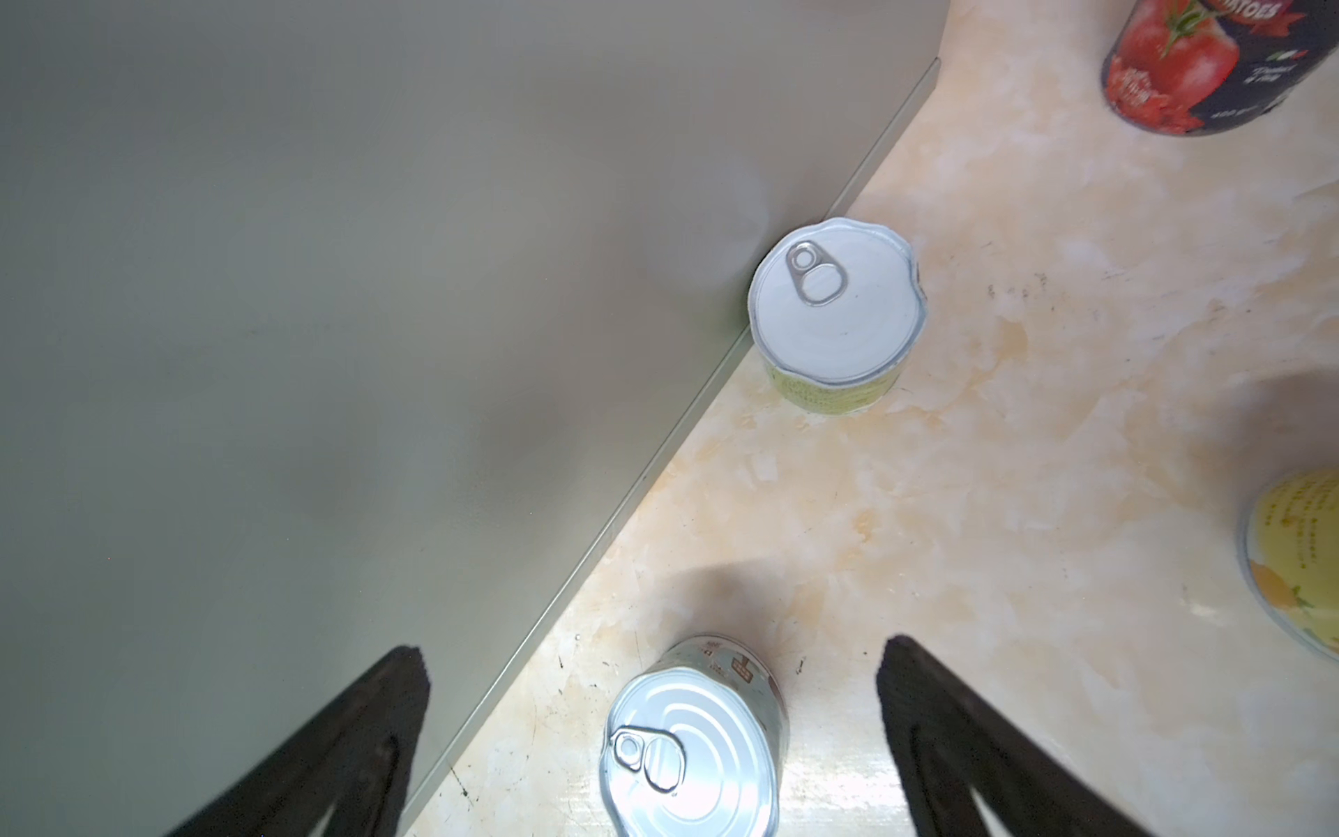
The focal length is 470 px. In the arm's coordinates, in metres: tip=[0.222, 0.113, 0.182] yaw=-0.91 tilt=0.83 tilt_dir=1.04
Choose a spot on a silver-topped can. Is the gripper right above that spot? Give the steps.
Silver-topped can: at (692, 740)
Going straight down, the gripper lands at: (767, 591)
Error right in the image ≈ -0.024 m
Error up in the image ≈ -0.049 m
Image right, in the arm's axes = (cos(yaw), sin(yaw)) = (cos(-0.91), sin(-0.91)) = (0.614, -0.790)
Image up, in the arm's axes = (-sin(yaw), cos(yaw)) = (0.790, 0.614)
Move = error right · image right + error up · image up = -0.024 · (0.614, -0.790) + (-0.049) · (0.790, 0.614) = (-0.053, -0.011) m
New position = tip + move = (0.222, 0.113) + (-0.053, -0.011) = (0.169, 0.102) m
Distance to move = √((-0.053)² + (-0.011)²) = 0.054 m
Lined up (within 0.02 m)? 0.054 ≥ 0.02, so no
